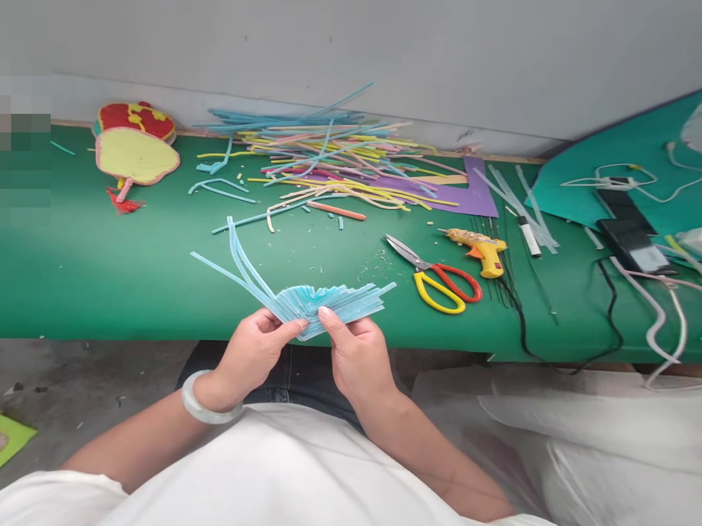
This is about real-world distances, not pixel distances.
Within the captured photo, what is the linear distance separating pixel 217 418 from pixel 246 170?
1.775 feet

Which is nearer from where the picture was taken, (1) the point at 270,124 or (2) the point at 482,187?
(1) the point at 270,124

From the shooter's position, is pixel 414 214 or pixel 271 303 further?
pixel 414 214

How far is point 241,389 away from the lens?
0.669ft

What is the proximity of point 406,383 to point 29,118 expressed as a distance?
1533 millimetres

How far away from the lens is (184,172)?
413 millimetres

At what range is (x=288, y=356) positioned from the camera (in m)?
0.452

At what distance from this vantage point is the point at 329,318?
0.812 ft

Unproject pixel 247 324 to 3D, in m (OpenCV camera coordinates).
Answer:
(-0.111, 0.089, 0.232)

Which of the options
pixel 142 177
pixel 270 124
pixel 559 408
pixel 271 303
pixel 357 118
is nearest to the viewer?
pixel 271 303

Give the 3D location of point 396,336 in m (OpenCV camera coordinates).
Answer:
(0.063, 0.153, 0.396)

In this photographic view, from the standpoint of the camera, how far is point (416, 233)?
1.681ft

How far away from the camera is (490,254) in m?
0.515

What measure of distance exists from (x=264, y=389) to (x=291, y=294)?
0.293 metres

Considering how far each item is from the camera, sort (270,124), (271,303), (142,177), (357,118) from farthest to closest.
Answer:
(357,118) > (270,124) > (142,177) > (271,303)

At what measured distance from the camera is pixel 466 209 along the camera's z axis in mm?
589

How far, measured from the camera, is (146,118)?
15.26 inches

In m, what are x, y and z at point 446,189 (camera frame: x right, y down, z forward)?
(0.196, -0.216, 0.605)

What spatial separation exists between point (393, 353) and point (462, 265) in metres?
0.822

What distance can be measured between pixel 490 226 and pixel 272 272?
0.472 m

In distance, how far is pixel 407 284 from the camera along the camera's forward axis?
445 mm

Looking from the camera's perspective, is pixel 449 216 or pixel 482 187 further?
pixel 482 187

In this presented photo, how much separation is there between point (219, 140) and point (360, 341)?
24.86 inches
